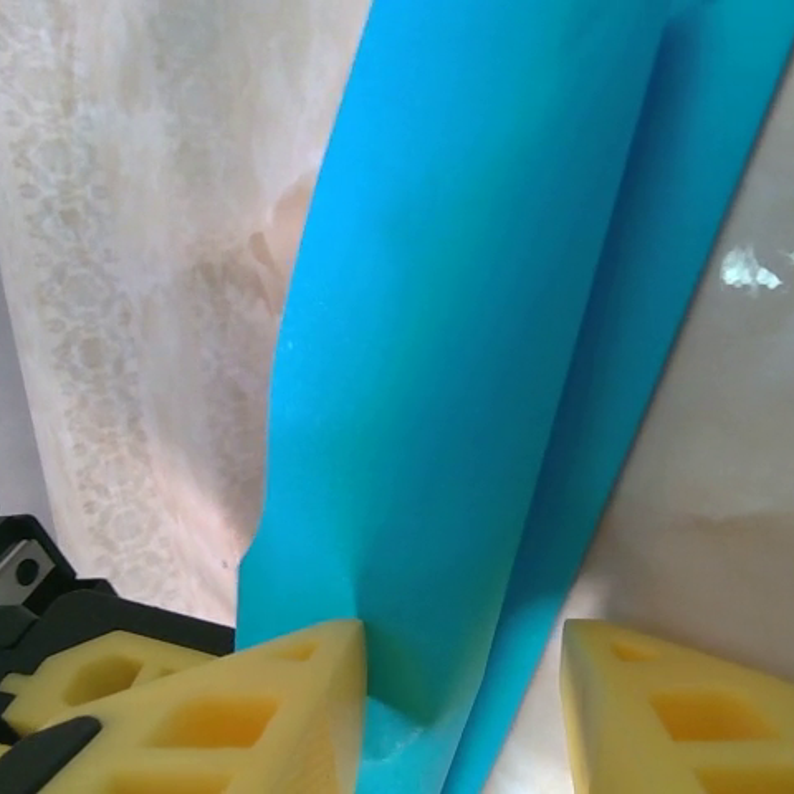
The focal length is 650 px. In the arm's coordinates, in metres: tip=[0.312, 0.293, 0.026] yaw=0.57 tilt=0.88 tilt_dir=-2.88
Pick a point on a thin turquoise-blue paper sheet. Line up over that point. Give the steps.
Thin turquoise-blue paper sheet: pixel (470, 215)
Spot straight below the gripper: (495, 635)
Offset right in the picture: about 0.006 m (as if seen from straight overhead; perspective puts the point's pixel left of the landing spot)
Offset up in the picture: about 0.059 m
Picture right, in the arm's axes = (cos(yaw), sin(yaw)) = (cos(0.57), sin(0.57)) = (0.842, 0.540)
Picture up, in the arm's axes = (-sin(yaw), cos(yaw)) = (-0.540, 0.842)
Move = offset right * picture right + offset up * picture up = 0.006 * (0.842, 0.540) + 0.059 * (-0.540, 0.842) = (-0.027, 0.053) m
New position = tip + move = (0.312, 0.293) + (-0.027, 0.053) = (0.285, 0.346) m
Length of the move = sqrt((-0.027)^2 + 0.053^2) = 0.059 m
Lined up before moving (within 0.02 m)? 0.059 >= 0.02, so no
